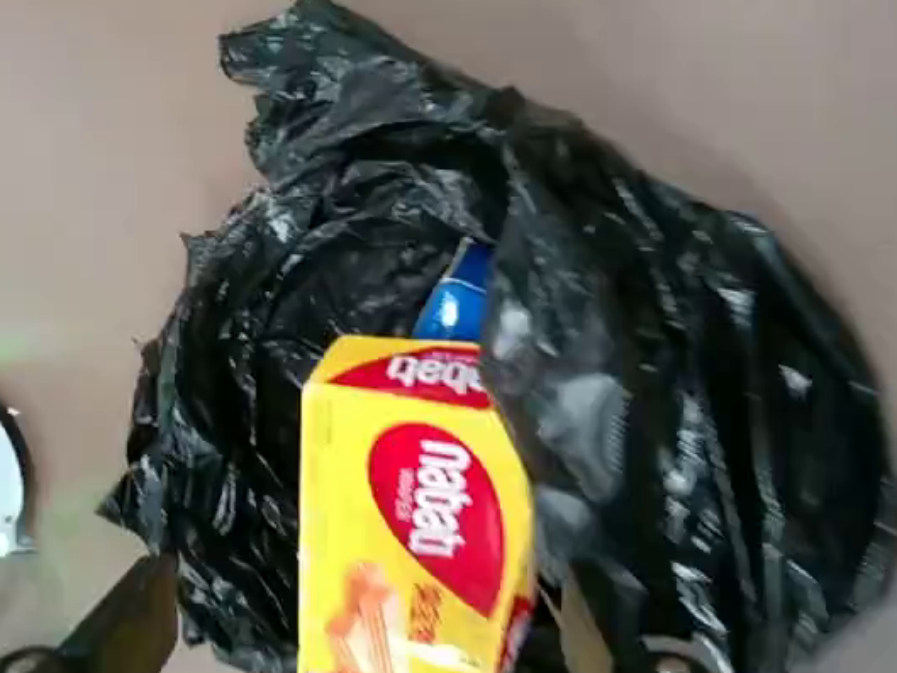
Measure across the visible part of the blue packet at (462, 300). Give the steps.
Real span ≈ 4.3 cm
Opposite edges: (443, 339), (489, 246)
Apparent span = √((489 − 443)² + (339 − 246)²) = 104 px
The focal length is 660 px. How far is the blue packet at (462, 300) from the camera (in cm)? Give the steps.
Distance = focal length × real span ÷ apparent span = 660 × 4.3 ÷ 104 = 27.3 cm
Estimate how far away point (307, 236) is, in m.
0.33
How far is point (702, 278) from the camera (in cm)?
23.3
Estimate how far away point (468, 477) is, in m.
0.24
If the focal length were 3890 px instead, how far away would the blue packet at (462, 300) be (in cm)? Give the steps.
Distance = focal length × real span ÷ apparent span = 3890 × 4.3 ÷ 104 = 160.8 cm
